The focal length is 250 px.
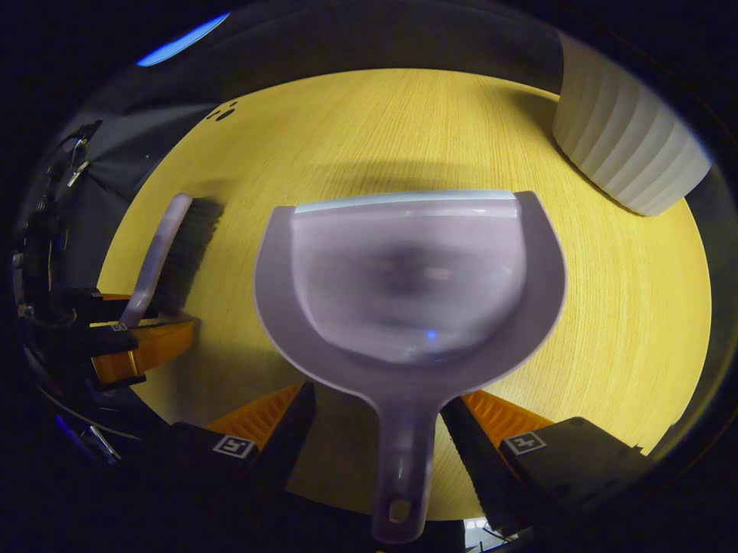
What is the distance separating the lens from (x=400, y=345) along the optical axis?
0.152 metres

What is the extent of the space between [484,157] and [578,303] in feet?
0.584

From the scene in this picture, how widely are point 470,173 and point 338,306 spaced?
6.97 inches

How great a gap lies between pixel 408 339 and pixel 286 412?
0.297 ft

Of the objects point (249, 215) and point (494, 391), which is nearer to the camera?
point (494, 391)

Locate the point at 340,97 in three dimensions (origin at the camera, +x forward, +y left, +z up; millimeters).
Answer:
(284, 46, 316)

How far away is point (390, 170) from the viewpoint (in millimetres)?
212

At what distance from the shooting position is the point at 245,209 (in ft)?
0.757

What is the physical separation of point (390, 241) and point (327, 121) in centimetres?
23.4

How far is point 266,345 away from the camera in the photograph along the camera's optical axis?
0.598ft

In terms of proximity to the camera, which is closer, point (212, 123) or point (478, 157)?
point (478, 157)

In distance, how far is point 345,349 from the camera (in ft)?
0.509

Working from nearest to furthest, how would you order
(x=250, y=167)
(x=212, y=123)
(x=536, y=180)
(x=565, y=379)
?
1. (x=565, y=379)
2. (x=536, y=180)
3. (x=250, y=167)
4. (x=212, y=123)

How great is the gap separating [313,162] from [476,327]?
0.777 ft

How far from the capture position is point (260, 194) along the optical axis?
9.18 inches

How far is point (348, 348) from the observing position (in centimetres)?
15.6

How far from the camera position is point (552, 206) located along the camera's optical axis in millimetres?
172

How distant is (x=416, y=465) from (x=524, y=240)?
6.96 inches

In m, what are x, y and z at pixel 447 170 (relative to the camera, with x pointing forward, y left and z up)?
(0.201, -0.072, 0.112)

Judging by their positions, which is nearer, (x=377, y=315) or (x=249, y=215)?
(x=377, y=315)

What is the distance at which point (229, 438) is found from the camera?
0.208 feet

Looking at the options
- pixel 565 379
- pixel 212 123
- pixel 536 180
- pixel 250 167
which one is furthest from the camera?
pixel 212 123

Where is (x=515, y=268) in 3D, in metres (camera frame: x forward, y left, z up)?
(0.151, -0.103, 0.007)
